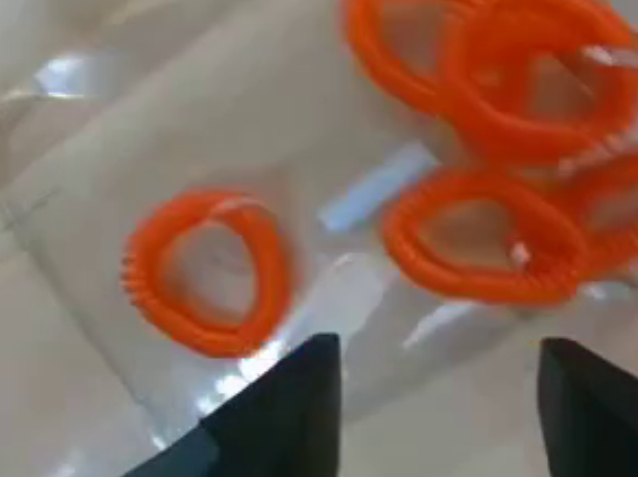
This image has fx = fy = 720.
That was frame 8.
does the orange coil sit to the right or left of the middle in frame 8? Left.
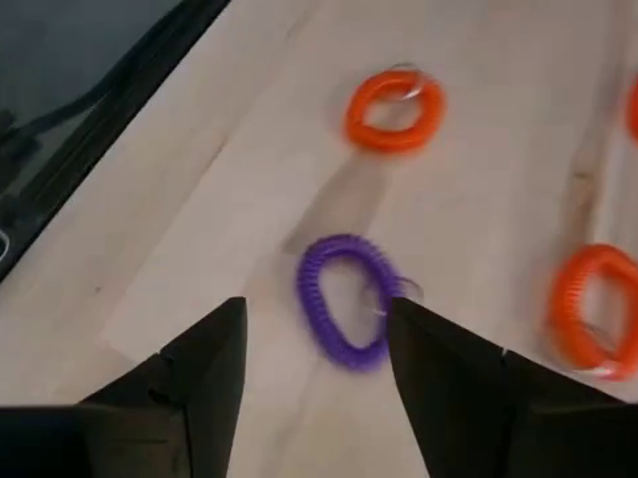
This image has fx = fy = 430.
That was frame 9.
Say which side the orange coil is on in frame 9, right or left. Right.
